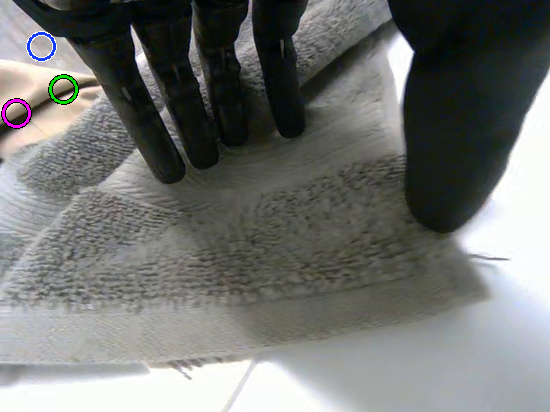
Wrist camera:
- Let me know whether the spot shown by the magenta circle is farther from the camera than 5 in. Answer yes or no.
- Yes.
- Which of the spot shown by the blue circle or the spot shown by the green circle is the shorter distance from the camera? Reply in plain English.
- The spot shown by the green circle is nearer.
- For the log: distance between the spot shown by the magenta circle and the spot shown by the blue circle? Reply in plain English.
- Roughly 17.5 in in a straight line.
